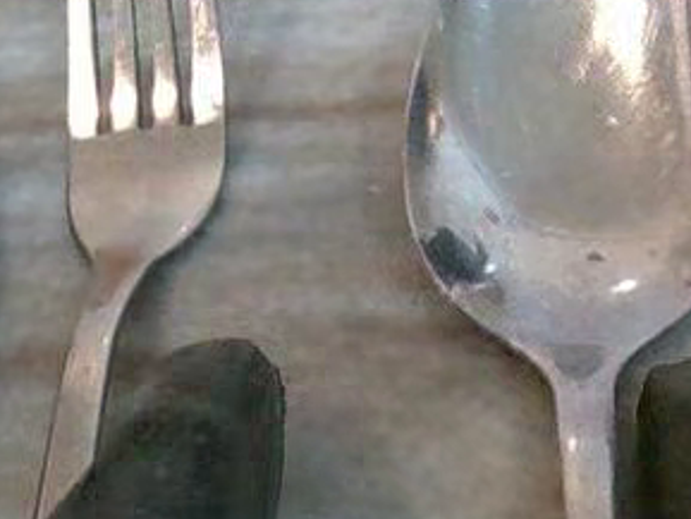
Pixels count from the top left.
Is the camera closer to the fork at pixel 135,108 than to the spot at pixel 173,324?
No.
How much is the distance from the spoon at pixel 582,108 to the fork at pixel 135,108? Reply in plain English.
About 60 mm apart.
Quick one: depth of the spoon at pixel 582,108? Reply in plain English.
Depth: 119 mm.
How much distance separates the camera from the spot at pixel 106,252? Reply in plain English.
I'd say 119 mm.
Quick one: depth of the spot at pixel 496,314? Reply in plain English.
Maybe 109 mm.
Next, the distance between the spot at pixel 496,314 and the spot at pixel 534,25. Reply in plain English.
About 38 mm.
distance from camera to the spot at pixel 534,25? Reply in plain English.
Close to 123 mm.
